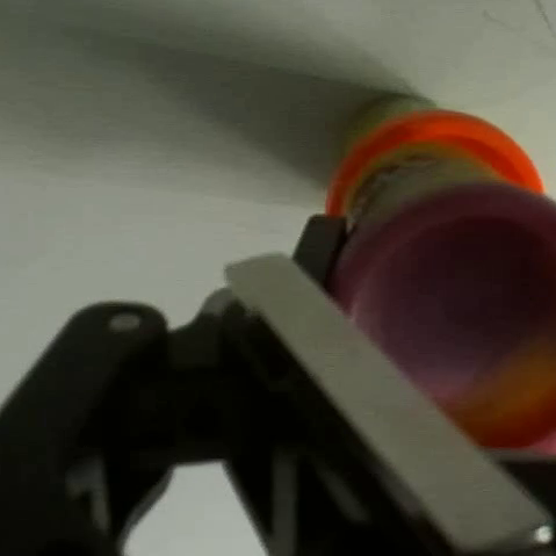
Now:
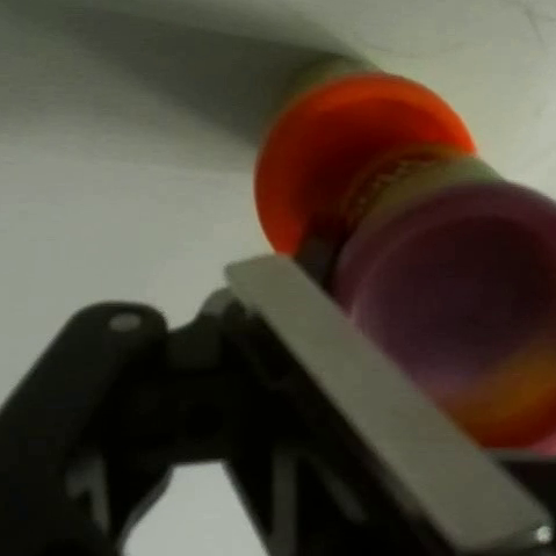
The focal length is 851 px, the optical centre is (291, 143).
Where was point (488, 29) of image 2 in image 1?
[532, 80]
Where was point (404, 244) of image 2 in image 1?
moved
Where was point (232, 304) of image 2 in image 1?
on the gripper
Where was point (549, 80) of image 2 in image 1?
out of view
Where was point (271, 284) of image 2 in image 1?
on the gripper
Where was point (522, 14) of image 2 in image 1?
out of view
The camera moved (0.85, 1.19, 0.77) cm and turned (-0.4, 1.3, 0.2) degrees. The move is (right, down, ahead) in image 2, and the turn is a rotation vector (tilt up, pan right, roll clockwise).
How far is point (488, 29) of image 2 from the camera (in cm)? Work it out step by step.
Same point in image 1: (532, 80)
Lens distortion: small
Without the rotation = (532, 80) rotated by (0.4, -1.3, -0.2) degrees = (511, 74)
Shift in y = 74 − 29 = 45 px
Pixels from centre = 74 − 143 = -69 px
Depth = (focal length × move down − pixels from centre × move ahead) ÷ shift = (851 × 1.19 − (-69) × 0.77) ÷ 45 = (1012.69 − (-53.13)) ÷ 45 = 1065.82 ÷ 45 = 23.7 cm
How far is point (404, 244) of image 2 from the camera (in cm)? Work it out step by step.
Same point in image 1: it moved, so can't triangulate
Depth ≈ 12.8 cm
